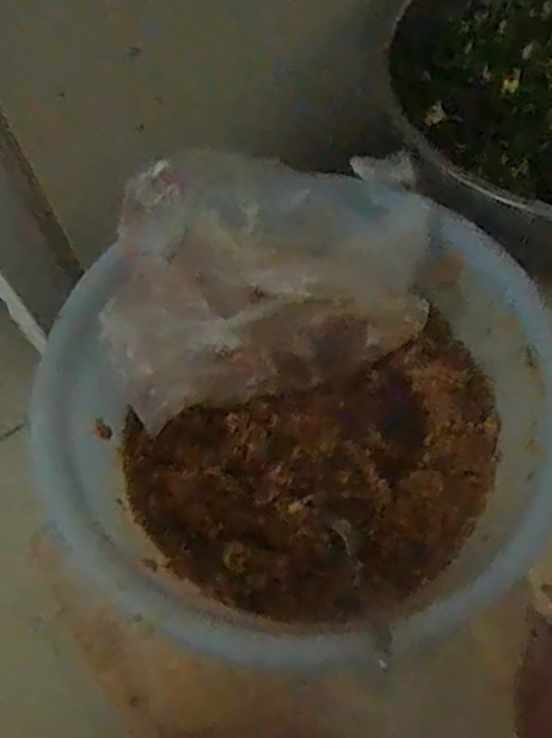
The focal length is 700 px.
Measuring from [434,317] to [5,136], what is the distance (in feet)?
1.120

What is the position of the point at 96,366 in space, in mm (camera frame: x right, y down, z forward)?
(-124, -1, 489)

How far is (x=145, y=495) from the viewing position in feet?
1.666

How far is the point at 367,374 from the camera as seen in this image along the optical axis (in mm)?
530

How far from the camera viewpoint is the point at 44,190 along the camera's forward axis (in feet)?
1.883

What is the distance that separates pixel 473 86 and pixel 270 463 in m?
0.416

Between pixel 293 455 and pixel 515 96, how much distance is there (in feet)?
1.345

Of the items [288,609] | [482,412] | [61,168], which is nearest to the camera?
[288,609]

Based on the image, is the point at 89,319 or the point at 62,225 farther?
the point at 62,225

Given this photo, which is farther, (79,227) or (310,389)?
(79,227)

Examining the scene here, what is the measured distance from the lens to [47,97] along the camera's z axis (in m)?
0.534

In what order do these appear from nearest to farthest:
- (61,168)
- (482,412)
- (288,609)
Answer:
(288,609) < (482,412) < (61,168)

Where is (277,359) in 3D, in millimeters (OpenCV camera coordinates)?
(1, -7, 523)

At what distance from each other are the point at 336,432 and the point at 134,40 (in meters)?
0.335

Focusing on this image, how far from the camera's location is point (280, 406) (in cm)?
52.4

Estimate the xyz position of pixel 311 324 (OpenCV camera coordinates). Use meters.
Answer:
(0.026, -0.033, 0.526)

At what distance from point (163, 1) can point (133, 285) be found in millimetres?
227

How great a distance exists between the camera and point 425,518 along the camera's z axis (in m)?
0.485

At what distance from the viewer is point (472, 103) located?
0.662 m

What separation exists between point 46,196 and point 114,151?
6.7 centimetres

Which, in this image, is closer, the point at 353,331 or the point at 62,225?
the point at 353,331

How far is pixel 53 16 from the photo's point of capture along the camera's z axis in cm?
50.4

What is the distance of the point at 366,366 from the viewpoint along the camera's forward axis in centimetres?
53.0
